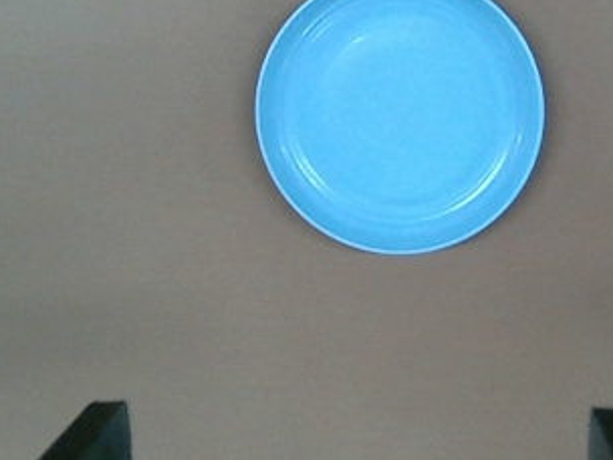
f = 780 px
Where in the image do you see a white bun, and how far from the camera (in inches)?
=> I don't see the white bun anywhere in the frame.
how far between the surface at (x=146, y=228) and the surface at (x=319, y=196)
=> The estimated distance from the surface at (x=319, y=196) to the surface at (x=146, y=228) is 5.3 inches.
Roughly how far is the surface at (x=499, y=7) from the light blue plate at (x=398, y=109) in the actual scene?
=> As the crow flies, the surface at (x=499, y=7) to the light blue plate at (x=398, y=109) is 4.0 inches.
